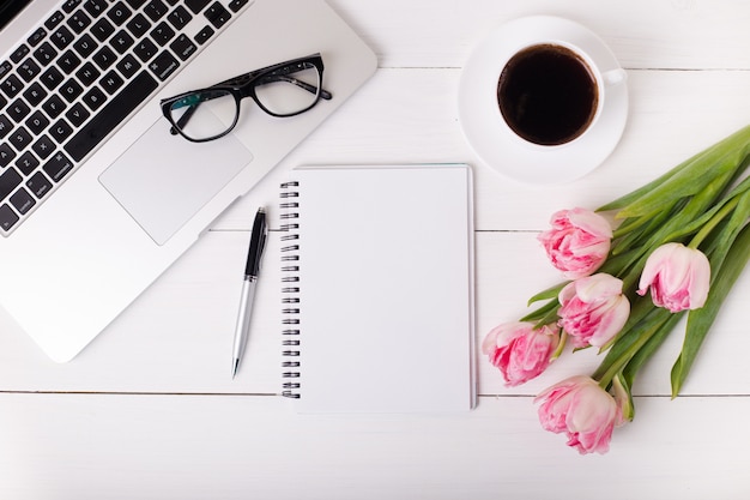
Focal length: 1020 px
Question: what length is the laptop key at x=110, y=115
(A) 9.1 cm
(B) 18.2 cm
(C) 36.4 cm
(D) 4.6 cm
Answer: (A) 9.1 cm

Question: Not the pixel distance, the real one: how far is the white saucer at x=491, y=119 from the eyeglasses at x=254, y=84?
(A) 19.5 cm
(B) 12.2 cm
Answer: (A) 19.5 cm

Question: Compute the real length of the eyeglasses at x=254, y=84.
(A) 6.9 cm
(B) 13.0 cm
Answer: (B) 13.0 cm

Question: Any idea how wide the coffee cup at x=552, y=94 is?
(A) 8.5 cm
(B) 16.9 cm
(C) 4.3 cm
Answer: (A) 8.5 cm

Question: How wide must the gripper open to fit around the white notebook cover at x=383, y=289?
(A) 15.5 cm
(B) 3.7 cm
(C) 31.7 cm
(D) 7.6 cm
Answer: (A) 15.5 cm

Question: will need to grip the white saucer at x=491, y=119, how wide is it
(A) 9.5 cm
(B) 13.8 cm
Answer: (B) 13.8 cm

